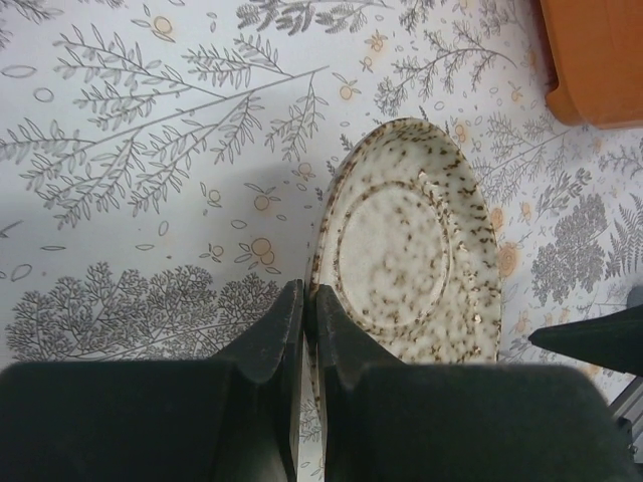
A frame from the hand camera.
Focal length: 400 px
[INFO] camera depth of pixel (226, 300) (cm): 21.0
[INFO] camera depth of pixel (45, 185) (cm): 16.5
[INFO] camera depth of pixel (600, 343) (cm): 24.5
[INFO] camera depth of pixel (240, 127) (cm): 20.7
